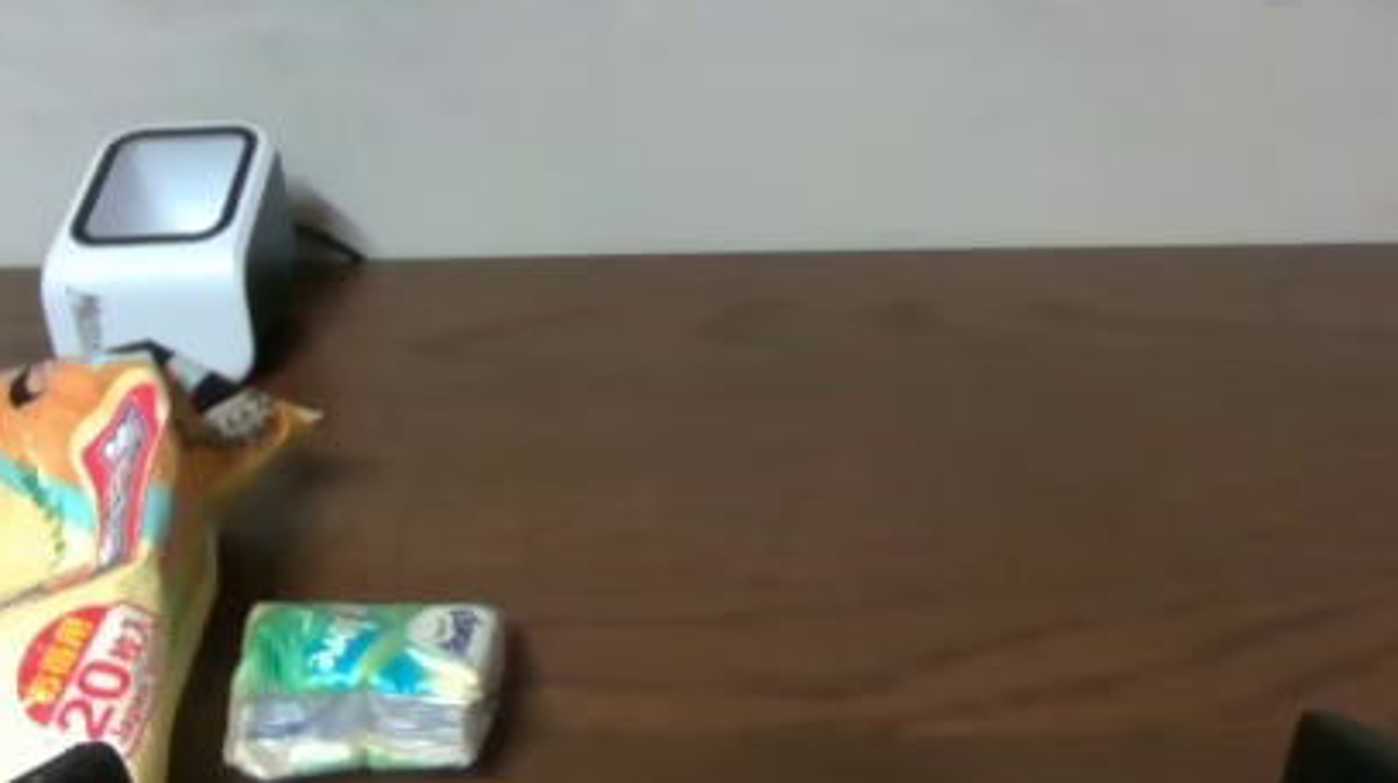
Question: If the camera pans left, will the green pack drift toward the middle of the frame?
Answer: Yes

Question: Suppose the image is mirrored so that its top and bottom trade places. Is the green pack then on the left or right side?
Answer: Left

